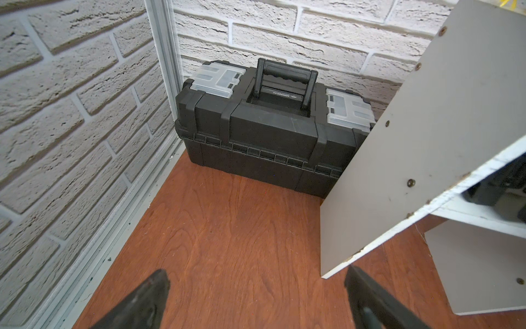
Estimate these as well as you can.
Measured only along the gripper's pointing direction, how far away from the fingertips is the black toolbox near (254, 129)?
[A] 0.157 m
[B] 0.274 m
[B] 0.274 m
